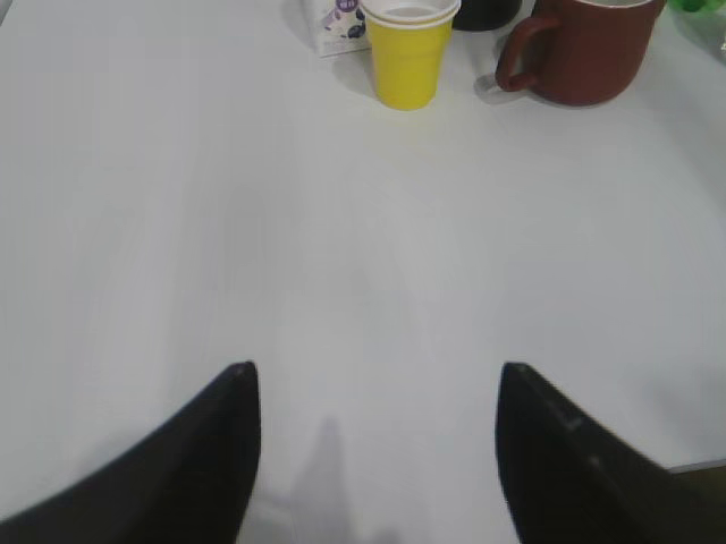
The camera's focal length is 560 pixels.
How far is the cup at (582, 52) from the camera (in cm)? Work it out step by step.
True size ≈ 10.1 cm
Edge pixels: (503, 52), (644, 52)
Size in the image = 644 - 503 = 141 px
Depth = focal length × true size / size in the image = 560 × 10.1 / 141 = 40.1 cm
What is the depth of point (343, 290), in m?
0.34
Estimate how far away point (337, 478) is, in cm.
27.5
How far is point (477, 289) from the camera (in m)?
0.34
